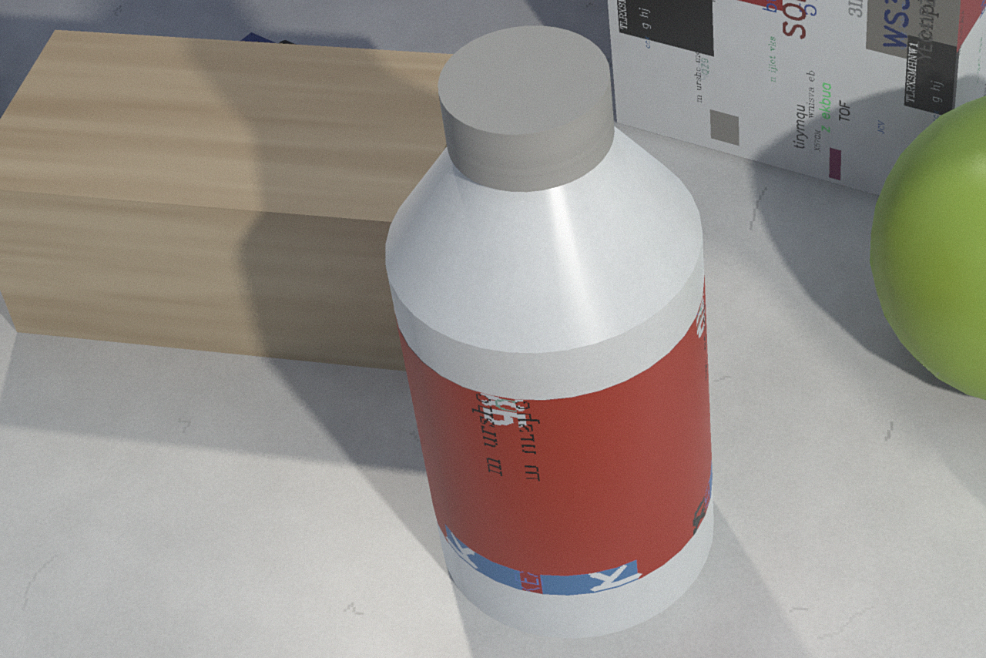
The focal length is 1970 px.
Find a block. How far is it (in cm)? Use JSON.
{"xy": [213, 193], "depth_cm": 44.5}
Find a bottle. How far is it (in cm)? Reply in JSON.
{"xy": [555, 344], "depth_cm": 34.7}
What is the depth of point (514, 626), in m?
0.41
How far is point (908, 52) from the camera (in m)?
0.46
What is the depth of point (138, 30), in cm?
57.5
